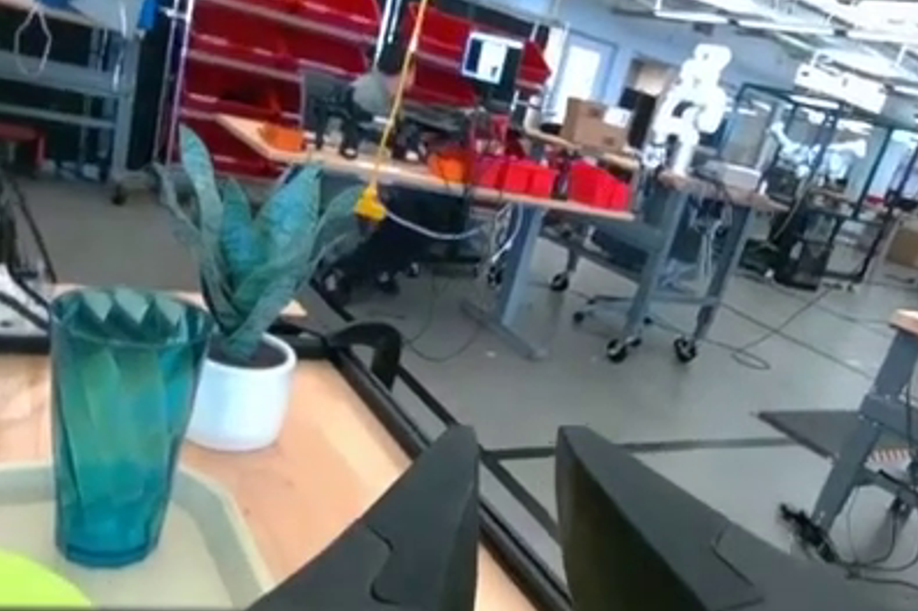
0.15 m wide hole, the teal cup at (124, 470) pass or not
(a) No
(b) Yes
(b) Yes
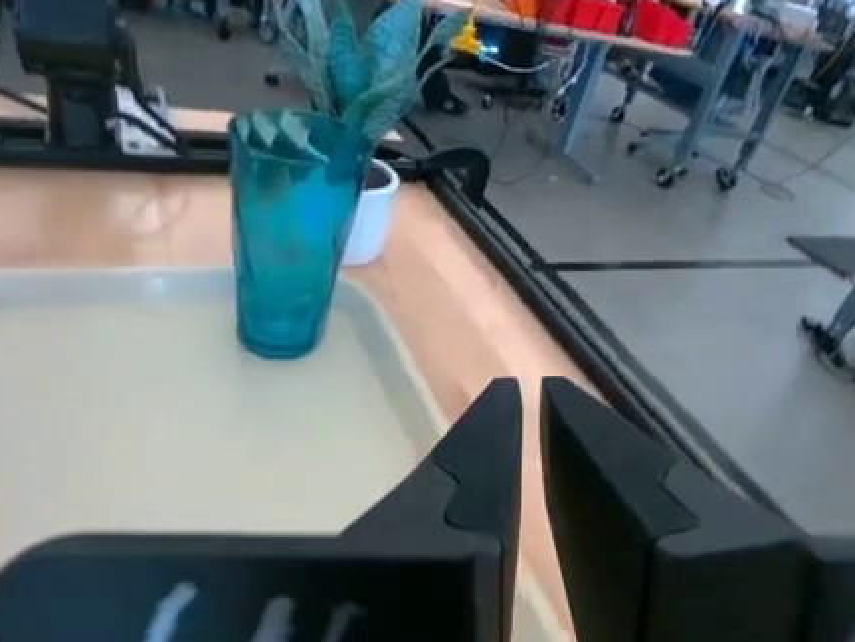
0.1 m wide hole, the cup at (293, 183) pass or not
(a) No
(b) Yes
(b) Yes
